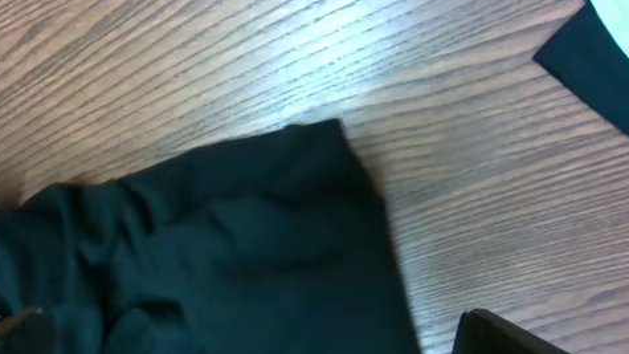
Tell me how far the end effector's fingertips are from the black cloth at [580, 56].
245 millimeters.
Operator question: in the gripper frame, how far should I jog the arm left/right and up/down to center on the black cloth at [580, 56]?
Right 176 millimeters and up 33 millimeters.
